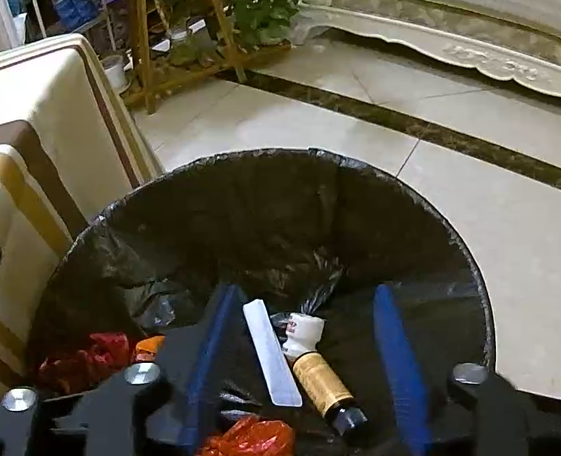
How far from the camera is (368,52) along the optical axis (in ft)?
4.960

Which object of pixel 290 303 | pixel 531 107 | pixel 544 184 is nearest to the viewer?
pixel 290 303

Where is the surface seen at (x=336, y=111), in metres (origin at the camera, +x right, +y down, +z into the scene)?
(0.174, -0.363, 1.277)

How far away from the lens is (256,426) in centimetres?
22.1

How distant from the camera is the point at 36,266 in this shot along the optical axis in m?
0.245

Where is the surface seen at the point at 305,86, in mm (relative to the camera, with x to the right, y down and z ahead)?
(81, -482, 1389)

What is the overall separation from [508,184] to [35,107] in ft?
3.552

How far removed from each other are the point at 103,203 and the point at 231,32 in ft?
3.742

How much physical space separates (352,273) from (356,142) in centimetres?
90.6

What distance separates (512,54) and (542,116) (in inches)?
9.20

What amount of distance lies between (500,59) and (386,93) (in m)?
0.412

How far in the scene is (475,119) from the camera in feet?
3.938

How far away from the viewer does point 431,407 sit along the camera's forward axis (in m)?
0.073

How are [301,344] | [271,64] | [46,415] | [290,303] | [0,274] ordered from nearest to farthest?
[46,415]
[0,274]
[301,344]
[290,303]
[271,64]

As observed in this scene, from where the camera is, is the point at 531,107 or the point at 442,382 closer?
the point at 442,382

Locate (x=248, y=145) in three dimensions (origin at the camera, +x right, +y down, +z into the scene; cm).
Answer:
(-9.2, -23.6, 120.1)

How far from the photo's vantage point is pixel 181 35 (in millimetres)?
1343

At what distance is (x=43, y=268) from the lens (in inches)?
10.00

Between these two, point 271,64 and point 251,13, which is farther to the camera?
point 271,64

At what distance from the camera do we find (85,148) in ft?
1.134

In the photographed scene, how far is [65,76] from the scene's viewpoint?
0.309 m

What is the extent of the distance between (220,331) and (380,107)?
1.286m
